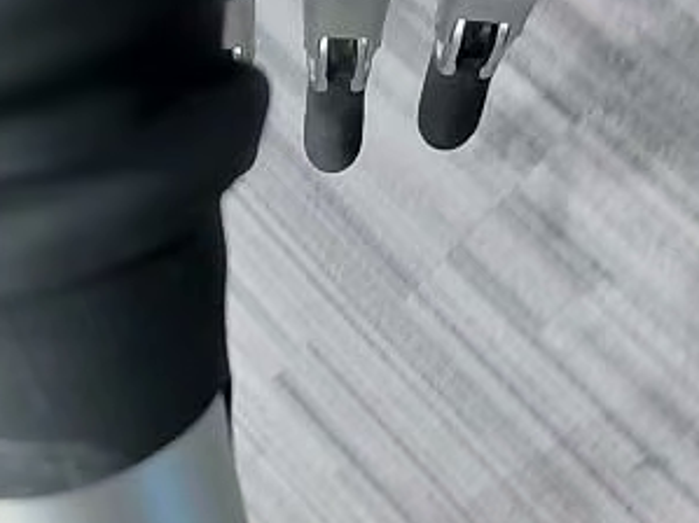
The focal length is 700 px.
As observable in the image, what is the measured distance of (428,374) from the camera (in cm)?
70.1

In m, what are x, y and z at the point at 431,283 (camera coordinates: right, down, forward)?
(0.076, 0.022, 0.678)

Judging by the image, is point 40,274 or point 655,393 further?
point 655,393

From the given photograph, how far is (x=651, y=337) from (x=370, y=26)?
52.7cm

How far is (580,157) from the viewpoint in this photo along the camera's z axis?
614 millimetres

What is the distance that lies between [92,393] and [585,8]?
2.001 feet

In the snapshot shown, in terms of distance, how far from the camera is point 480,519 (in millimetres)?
706

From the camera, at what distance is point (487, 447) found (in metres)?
0.685

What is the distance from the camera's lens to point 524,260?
0.641m

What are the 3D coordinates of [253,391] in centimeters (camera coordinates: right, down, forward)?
(-11.6, 15.6, 83.4)

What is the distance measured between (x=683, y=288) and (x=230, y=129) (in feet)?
1.961

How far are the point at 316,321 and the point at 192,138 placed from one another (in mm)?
700

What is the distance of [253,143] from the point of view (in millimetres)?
71

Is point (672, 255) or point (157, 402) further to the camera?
point (672, 255)

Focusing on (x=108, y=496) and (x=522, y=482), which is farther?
(x=522, y=482)

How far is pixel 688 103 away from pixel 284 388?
49.0 centimetres

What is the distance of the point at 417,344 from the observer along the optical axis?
700 mm

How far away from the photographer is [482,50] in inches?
6.48

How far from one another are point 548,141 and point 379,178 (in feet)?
0.505

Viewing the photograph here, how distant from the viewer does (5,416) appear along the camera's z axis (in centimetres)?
7.1

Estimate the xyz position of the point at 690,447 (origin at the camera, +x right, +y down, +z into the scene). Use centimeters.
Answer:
(28.1, 15.5, 61.0)
